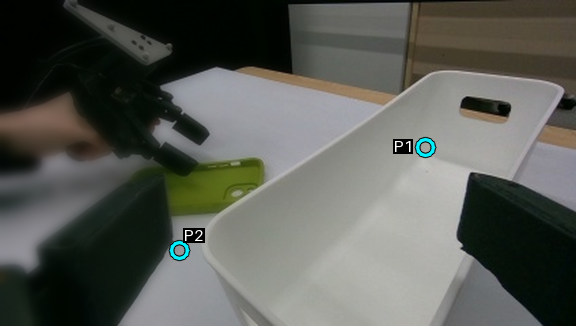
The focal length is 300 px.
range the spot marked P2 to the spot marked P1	26.3 centimeters.
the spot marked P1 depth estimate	31.2 centimeters.
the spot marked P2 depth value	24.8 centimeters.
